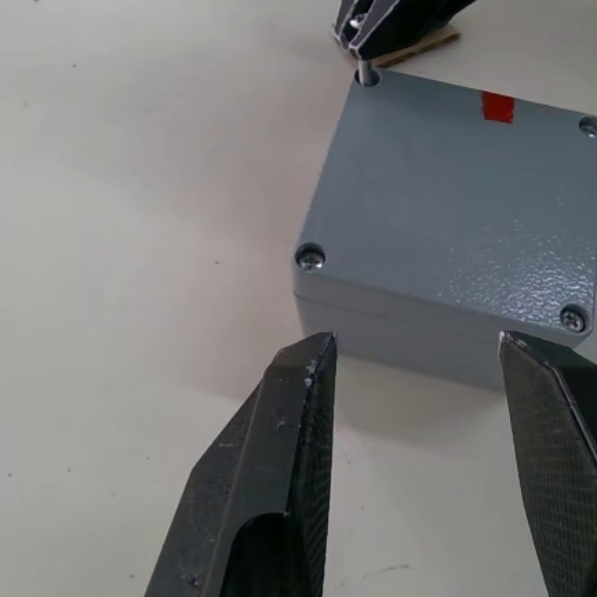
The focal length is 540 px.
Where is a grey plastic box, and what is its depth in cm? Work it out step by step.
Location: (451, 230)
Opposite edges: (311, 201), (596, 263)
Size in the image = √((596 - 311)² + (263 - 201)²) = 292 px
Real size ≈ 7.3 cm
Depth = focal length · real size / size in the image = 540 · 7.3 / 292 = 13.5 cm
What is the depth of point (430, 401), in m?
0.160
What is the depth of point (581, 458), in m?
0.064
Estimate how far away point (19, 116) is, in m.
0.198
